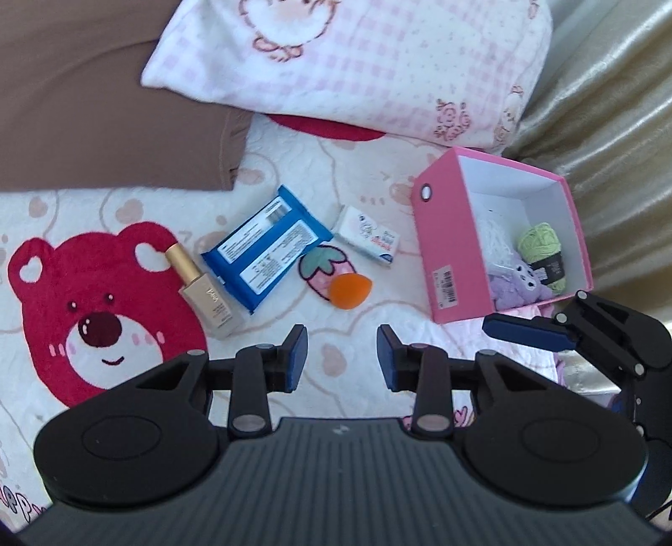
Question: What's the straight distance from the bear-printed quilt near 105,303 over to the lilac plush toy near 517,285?
Answer: 0.545 m

Question: Point 516,93 is how far from the blue wipes packet near 265,247?
Answer: 0.536 m

Question: what depth is the orange teardrop makeup sponge near 349,289 at
Answer: 0.340 m

Question: Am I right that the pink-checked pillow near 378,71 is closer to the camera than the gold-capped beige foundation bottle near 206,289, or not? Write 1 for yes and 0 for no.
Answer: 0

Question: Depth check: which is nearer the camera, the blue wipes packet near 265,247 or the lilac plush toy near 517,285?
Answer: the blue wipes packet

Question: Relative to the camera, is point 332,249 nearer than point 516,93? Write 1 for yes and 0 for no.
Answer: 1

Question: What's the depth to the bear-printed quilt near 105,303?
Answer: 0.265 m

